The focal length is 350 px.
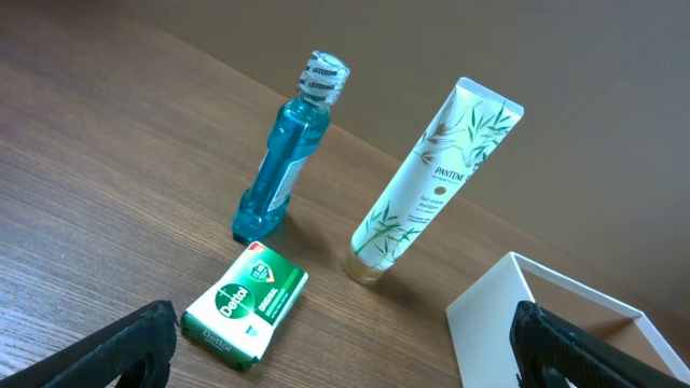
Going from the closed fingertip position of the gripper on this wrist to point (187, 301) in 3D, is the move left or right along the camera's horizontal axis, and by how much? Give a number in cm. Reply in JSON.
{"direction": "left", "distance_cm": 11.3}

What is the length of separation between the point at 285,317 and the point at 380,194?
0.875 feet

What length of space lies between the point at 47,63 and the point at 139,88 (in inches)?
3.45

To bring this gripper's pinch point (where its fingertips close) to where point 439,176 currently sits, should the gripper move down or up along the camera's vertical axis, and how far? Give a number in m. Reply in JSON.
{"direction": "up", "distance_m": 0.049}

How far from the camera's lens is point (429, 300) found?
1.252 feet

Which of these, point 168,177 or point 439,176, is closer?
point 439,176

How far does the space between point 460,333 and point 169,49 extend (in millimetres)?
566

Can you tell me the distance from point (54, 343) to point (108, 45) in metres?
0.42

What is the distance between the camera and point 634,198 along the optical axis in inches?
23.65

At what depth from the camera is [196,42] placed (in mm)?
589

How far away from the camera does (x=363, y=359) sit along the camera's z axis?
28.6 centimetres

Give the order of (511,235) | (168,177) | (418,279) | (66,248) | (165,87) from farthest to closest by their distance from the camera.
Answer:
(511,235), (165,87), (418,279), (168,177), (66,248)

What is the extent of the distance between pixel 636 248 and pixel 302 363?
699 millimetres

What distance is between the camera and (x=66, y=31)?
440 mm

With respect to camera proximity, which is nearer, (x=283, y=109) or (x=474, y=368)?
(x=283, y=109)

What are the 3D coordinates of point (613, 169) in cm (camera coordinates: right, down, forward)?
(45.1, -4.2, 58.1)

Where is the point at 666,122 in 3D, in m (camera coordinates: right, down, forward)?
(0.493, -0.111, 0.530)

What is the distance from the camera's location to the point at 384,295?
354 mm

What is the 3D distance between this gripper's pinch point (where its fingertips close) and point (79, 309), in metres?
0.21

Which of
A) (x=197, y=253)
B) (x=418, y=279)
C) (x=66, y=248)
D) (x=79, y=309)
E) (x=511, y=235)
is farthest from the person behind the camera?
(x=511, y=235)

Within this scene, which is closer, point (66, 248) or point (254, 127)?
point (66, 248)

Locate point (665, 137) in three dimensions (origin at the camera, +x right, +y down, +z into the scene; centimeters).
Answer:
(50.1, -9.0, 54.1)

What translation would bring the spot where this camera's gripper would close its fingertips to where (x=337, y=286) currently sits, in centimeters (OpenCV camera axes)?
(-0.6, 5.3, 23.8)

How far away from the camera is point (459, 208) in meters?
0.60

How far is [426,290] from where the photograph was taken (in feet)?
1.29

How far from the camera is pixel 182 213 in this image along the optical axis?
0.31m

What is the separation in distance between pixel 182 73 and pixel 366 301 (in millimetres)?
411
